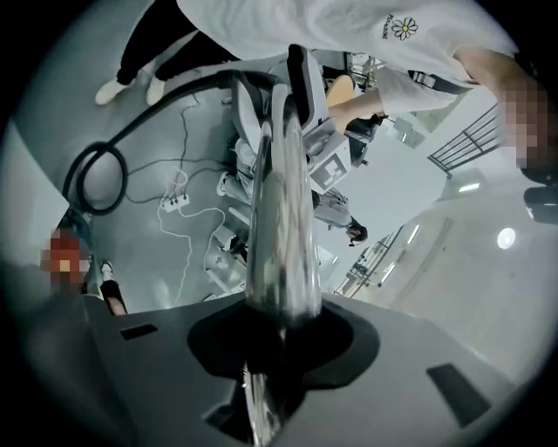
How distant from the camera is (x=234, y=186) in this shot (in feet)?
4.225

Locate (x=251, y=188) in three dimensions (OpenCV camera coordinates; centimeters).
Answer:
(-29.3, -35.7, 118.7)

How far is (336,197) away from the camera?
1.400m

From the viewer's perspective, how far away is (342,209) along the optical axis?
1333 millimetres

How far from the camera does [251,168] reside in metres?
1.095

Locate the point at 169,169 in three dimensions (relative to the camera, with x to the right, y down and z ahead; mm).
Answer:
(-902, -450, 810)

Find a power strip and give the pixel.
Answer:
[175,202]

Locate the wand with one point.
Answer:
(280, 218)

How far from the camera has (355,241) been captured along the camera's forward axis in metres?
1.406

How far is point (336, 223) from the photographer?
4.475ft

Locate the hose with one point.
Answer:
(95,189)

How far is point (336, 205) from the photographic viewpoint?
4.394ft

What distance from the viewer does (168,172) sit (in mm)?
814
